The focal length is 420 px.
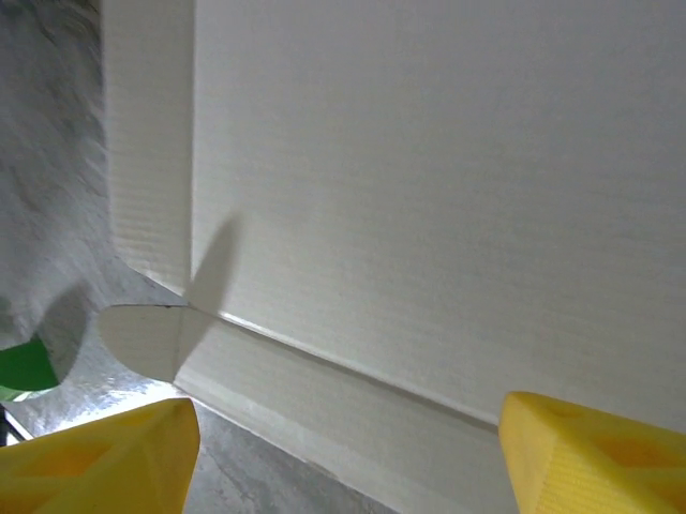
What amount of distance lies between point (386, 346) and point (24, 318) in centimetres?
25.1

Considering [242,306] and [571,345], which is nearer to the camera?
[571,345]

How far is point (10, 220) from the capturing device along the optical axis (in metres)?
0.25

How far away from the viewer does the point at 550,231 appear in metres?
0.10

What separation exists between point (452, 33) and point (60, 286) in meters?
0.24

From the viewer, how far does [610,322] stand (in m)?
0.10

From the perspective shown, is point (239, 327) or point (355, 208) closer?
point (355, 208)

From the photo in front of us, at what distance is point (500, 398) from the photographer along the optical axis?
0.387ft

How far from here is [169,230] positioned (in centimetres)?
17.6

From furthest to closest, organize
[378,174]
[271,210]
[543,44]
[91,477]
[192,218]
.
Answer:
[192,218] > [271,210] > [378,174] > [543,44] > [91,477]

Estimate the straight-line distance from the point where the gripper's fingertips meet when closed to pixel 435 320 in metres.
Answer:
0.04

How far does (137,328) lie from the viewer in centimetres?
20.0

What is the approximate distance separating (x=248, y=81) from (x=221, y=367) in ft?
0.37

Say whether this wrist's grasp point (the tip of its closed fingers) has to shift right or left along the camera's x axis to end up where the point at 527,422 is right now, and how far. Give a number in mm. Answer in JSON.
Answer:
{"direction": "right", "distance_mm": 35}

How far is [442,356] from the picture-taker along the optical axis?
0.409ft

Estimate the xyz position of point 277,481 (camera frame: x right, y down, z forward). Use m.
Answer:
(-0.028, 0.092, 0.170)

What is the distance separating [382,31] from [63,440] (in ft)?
0.40

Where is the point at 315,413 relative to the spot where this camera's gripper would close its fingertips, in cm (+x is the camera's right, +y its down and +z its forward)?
(-1.2, 2.2, 6.0)

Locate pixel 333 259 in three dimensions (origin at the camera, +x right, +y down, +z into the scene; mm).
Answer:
(-3, 1, 138)

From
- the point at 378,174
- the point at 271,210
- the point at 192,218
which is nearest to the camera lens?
the point at 378,174

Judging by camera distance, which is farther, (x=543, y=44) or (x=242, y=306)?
(x=242, y=306)

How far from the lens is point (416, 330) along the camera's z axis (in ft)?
0.42

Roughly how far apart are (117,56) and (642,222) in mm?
198

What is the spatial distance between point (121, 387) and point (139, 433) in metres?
0.17

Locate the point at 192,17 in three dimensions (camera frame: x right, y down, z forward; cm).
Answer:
(-5.5, -8.7, 15.0)

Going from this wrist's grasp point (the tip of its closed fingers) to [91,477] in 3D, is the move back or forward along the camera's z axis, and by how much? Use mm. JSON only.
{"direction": "back", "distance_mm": 32}

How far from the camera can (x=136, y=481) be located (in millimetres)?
69
